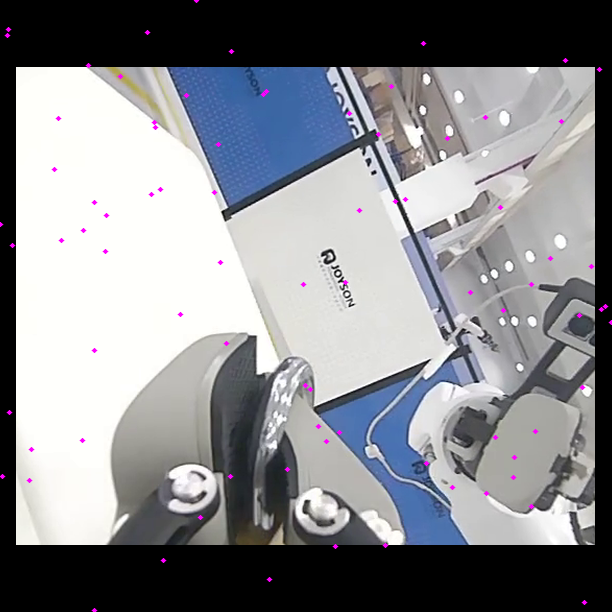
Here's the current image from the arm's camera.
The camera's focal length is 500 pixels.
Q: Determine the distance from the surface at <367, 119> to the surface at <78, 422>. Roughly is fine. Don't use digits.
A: Three hundred forty centimetres.
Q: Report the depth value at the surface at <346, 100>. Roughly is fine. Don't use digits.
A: Three hundred thirty-six centimetres.
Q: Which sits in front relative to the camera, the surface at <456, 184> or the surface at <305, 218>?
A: The surface at <305, 218>.
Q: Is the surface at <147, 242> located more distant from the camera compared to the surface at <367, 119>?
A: Nope.
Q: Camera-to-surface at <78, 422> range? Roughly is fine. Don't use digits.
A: Twenty-five centimetres.
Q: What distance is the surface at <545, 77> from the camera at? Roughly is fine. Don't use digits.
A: Five hundred fifty-four centimetres.
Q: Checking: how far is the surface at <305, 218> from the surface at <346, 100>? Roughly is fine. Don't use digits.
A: Seventy-five centimetres.
